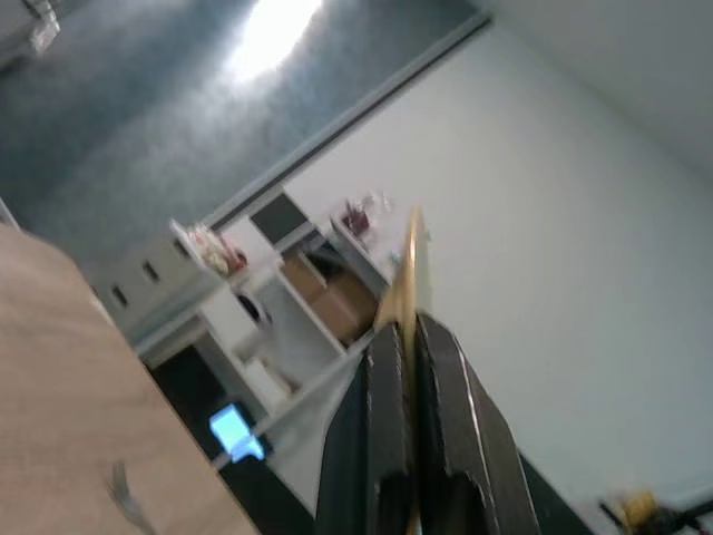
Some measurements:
Q: Of the two, point (419, 517) and point (118, 515), which one is farther back? Reply in plain English.
A: Of point (419, 517) and point (118, 515), the one with the larger depth is point (118, 515).
Q: In three-dimensional space, how far apart are point (96, 489) and point (38, 429) in cm? Reply in plain English.
A: The straight-line distance between point (96, 489) and point (38, 429) is 7.5 cm.
Q: What's the as-the-crow-flies distance from point (93, 430) to point (129, 360) in cm? Reply in plain English.
A: Point (93, 430) and point (129, 360) are 22.4 cm apart.
